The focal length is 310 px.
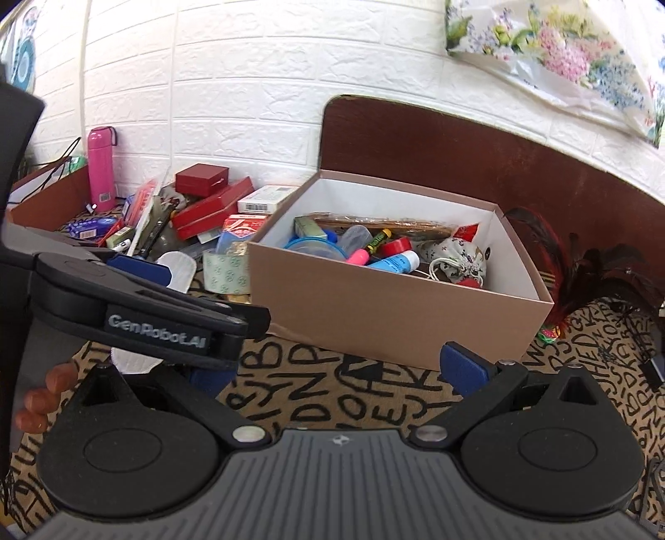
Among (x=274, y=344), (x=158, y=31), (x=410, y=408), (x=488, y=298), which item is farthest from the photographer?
(x=158, y=31)

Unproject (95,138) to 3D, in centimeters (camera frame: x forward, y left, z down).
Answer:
(47.8, 53.9, -28.8)

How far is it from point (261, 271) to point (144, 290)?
0.645 ft

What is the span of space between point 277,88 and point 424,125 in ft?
0.825

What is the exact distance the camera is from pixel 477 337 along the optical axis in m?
0.283

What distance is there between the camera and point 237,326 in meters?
0.106

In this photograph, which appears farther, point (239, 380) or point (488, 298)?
point (239, 380)

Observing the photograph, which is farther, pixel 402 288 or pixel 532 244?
pixel 532 244

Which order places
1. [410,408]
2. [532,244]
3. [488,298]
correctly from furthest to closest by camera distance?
[532,244], [410,408], [488,298]

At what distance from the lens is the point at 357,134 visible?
0.465 metres

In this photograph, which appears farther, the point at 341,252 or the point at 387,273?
the point at 341,252

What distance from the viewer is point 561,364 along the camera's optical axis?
1.106 ft

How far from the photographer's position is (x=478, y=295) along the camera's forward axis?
25.8cm

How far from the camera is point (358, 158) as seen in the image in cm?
48.3

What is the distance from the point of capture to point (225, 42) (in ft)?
1.367

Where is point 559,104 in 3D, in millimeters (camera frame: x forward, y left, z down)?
(355, -350, -265)

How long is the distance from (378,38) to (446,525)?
0.537 m

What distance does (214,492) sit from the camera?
38 mm

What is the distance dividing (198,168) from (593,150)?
72.1 cm

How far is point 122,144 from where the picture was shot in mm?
550

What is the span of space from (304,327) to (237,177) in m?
0.368

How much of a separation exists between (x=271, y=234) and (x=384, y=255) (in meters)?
0.161

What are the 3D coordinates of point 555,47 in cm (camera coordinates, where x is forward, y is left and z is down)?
(29.2, -32.2, -33.5)
